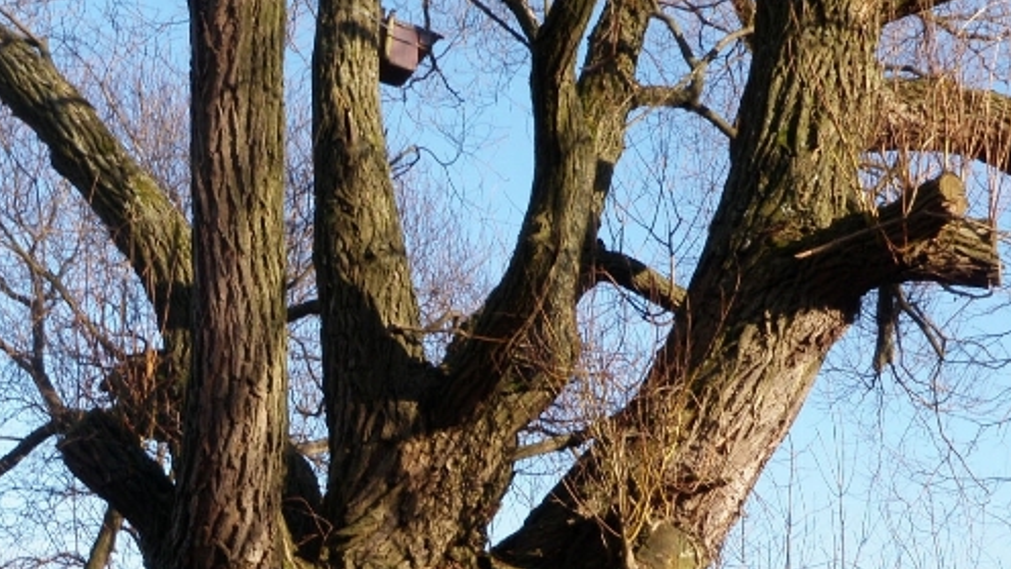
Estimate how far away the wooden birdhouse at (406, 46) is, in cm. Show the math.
Endpoints: (394, 14), (394, 86)
True span ≈ 34.4 cm
Span in pixels = 86 - 14 = 72 px
Focal length ≈ 1430 px
Distance from the camera = focal length · true span / span in pixels = 1430 · 34.4 / 72 = 683.2 cm
